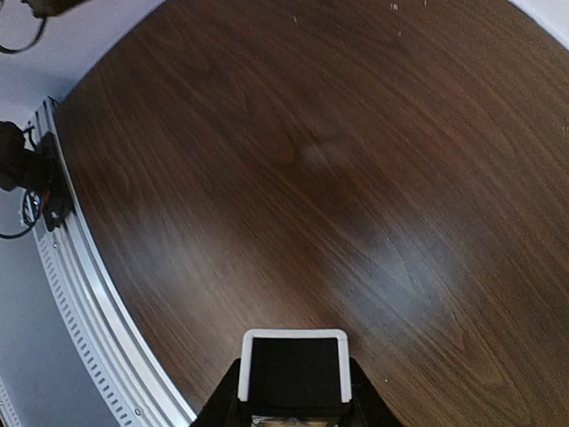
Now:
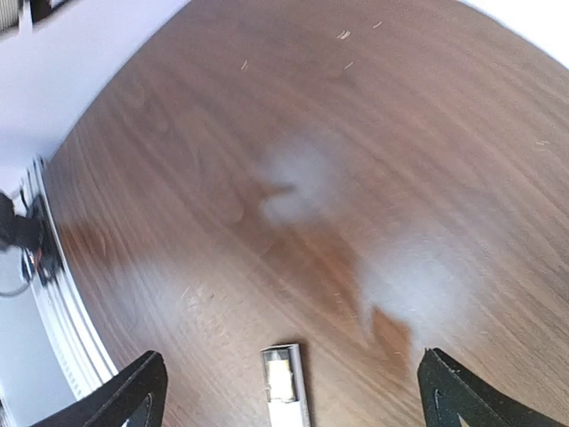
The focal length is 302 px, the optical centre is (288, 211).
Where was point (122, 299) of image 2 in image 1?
[146, 240]
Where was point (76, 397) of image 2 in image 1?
[79, 351]
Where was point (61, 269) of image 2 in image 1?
[72, 212]
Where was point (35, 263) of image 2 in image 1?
[40, 205]
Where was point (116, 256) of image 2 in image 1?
[141, 196]
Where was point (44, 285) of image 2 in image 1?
[50, 227]
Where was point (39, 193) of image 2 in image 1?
[49, 134]
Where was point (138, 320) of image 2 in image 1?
[164, 263]
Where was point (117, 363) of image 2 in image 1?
[135, 311]
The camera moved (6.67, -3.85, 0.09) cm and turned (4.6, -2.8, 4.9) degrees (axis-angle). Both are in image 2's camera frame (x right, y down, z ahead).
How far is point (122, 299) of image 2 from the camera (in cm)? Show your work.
Same point in image 1: (146, 240)
Lens distortion: too large to triangulate
Estimated depth ≈ 34.7 cm
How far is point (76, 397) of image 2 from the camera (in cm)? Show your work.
Same point in image 1: (79, 351)
Lens distortion: too large to triangulate
Estimated depth ≈ 32.6 cm
